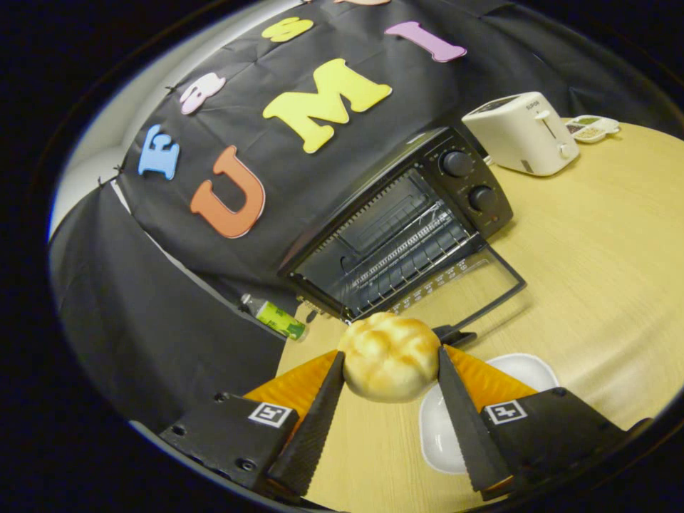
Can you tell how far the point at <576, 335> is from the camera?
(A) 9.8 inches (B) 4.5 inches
B
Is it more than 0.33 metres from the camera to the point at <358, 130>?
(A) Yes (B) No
A
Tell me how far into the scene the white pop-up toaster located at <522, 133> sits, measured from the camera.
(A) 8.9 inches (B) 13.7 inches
A
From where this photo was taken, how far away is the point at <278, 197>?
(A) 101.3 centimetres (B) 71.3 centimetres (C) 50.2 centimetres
B
